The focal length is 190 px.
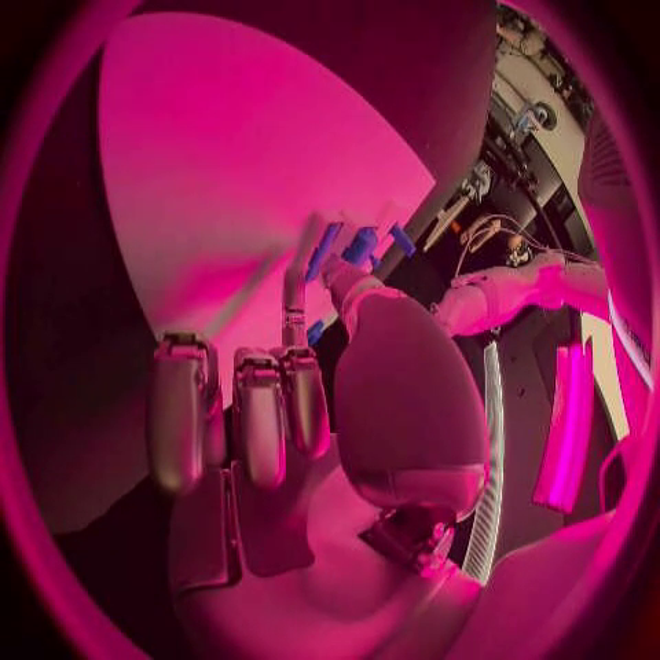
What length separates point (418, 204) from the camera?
10.60 inches

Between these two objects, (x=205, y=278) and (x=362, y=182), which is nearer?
(x=205, y=278)

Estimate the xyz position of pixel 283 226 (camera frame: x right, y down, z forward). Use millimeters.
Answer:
(-25, -51, 105)

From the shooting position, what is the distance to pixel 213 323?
0.120 m

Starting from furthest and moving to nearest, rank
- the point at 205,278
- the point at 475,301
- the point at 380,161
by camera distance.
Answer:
the point at 475,301
the point at 380,161
the point at 205,278

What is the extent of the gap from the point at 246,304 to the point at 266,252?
0.138 ft

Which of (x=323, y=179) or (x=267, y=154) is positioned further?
(x=323, y=179)

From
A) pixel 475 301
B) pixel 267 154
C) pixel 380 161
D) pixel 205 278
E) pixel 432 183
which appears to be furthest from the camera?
pixel 475 301

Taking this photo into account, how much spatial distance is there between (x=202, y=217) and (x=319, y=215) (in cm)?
7.6

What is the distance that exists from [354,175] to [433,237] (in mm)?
1852

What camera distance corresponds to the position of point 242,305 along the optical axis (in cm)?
13.4

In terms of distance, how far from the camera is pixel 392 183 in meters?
0.154

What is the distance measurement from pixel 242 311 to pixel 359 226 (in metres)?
0.106

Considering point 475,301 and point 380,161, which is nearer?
point 380,161

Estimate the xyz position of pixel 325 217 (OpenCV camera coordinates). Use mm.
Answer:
(0, -60, 114)

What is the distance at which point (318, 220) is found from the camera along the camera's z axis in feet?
0.383

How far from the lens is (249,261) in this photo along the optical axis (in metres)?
0.106

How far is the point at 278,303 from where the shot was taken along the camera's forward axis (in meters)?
0.176

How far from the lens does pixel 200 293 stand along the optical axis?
0.300 feet

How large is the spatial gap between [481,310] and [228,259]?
466 millimetres

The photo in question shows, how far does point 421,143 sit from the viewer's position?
128 mm

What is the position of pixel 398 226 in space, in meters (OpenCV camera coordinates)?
(0.103, -0.117, 0.233)

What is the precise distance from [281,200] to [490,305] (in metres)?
0.463
